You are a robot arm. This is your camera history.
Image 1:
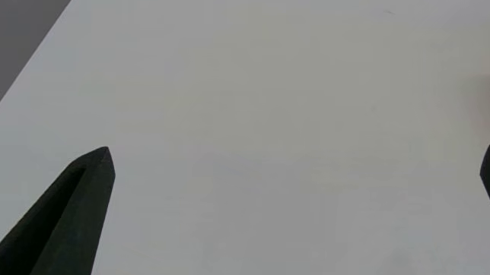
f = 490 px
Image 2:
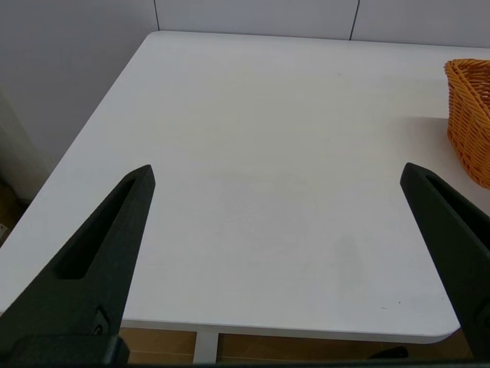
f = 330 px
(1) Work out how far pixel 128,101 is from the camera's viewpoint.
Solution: about 496 millimeters
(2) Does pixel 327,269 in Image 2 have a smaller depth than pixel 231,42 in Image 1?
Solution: yes
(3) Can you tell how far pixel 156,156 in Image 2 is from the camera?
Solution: about 411 millimeters
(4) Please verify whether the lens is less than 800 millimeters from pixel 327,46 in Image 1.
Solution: yes
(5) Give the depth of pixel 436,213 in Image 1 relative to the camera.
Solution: about 351 millimeters
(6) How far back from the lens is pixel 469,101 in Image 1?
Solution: about 456 millimeters
